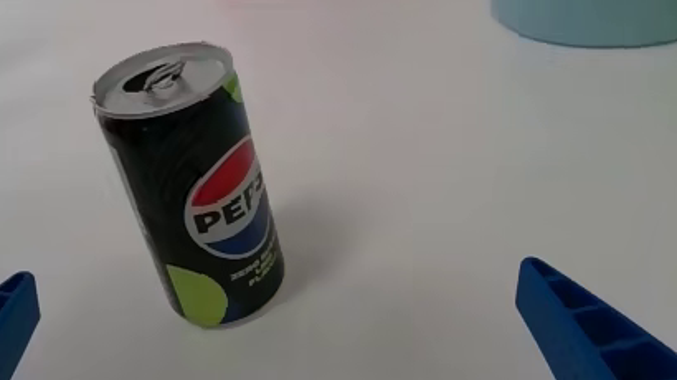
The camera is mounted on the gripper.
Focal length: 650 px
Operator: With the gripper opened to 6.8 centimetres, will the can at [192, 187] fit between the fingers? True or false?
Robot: True
